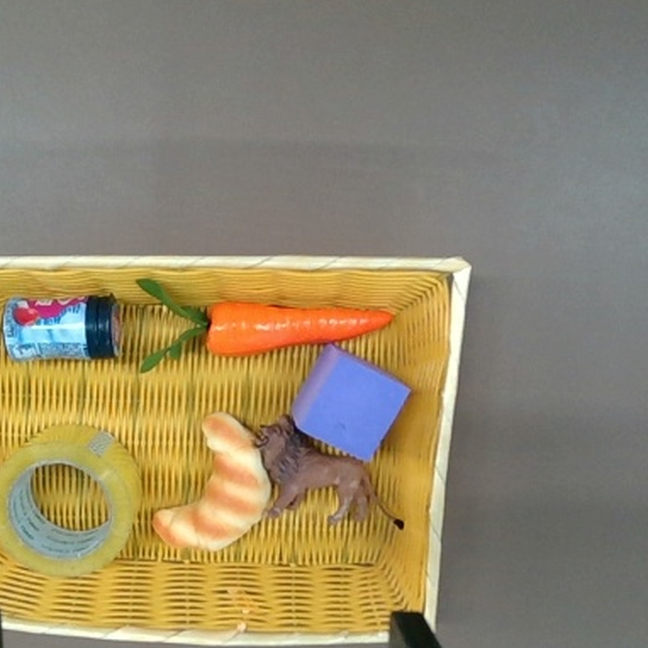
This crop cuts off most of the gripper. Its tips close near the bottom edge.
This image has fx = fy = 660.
What's the left-right separation from the fingertips to the yellow basket @ (302, 580) (centimetres)? 6.1 centimeters right
Sideways and up-down adjustment to point the claw at the small jar @ (50, 326) (centimetres)? 12.6 centimeters left / 6.7 centimeters up
What move do the gripper fingers need, in their own frame, to reach the carrot @ (238, 329) (centimetres)? 0.9 centimeters right / 6.4 centimeters up / 33.2 centimeters forward
To point the jaws dead-on at the purple block @ (348, 402), how much should they move horizontally and vertically in the gripper's own frame (centimetres)? 8.7 centimeters right / 1.3 centimeters up
What's the spacing between the jaw tips and the croissant @ (209, 525) (centimetres)? Approx. 35.5 centimeters
From the fingertips, how far forward (along the gripper axis) is the small jar @ (50, 326) (centimetres)? Approx. 31.9 centimeters
